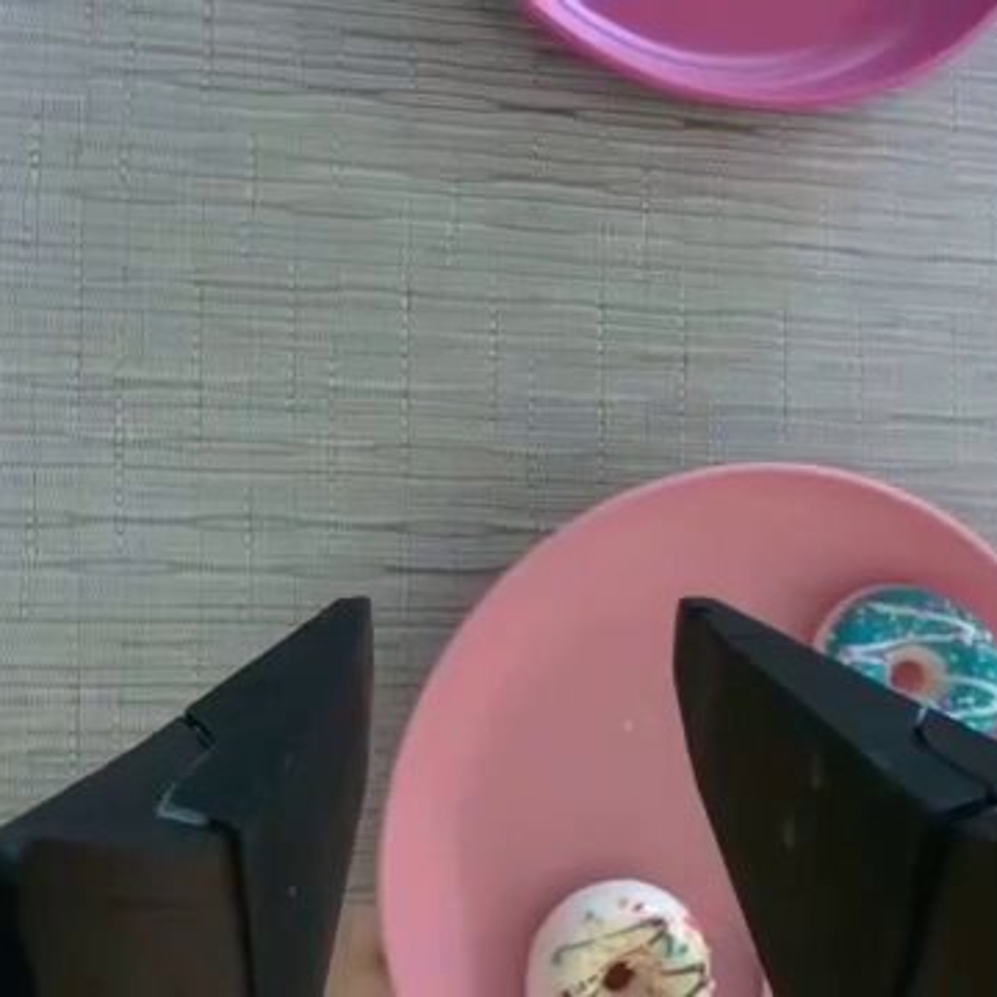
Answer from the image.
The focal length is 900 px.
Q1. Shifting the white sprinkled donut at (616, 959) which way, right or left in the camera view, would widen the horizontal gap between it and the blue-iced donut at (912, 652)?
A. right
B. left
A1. B

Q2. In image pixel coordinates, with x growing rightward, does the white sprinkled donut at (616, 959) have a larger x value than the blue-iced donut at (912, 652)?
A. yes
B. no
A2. B

